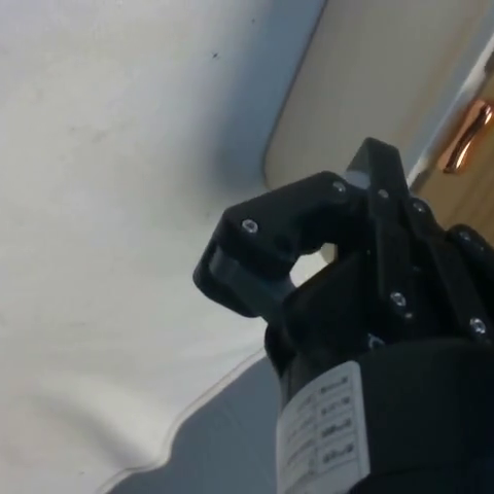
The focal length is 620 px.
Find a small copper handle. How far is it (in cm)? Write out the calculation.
Location: (481, 115)
Endpoints: (444, 172), (491, 100)
Size in pixels = √((491 - 444)² + (172 - 100)²) = 86 px
Real size ≈ 4.4 cm
Depth = focal length × real size / size in pixels = 620 × 4.4 / 86 = 31.7 cm
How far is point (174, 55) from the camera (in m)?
0.38
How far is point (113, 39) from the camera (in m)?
0.35
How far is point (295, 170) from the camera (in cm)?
45.3
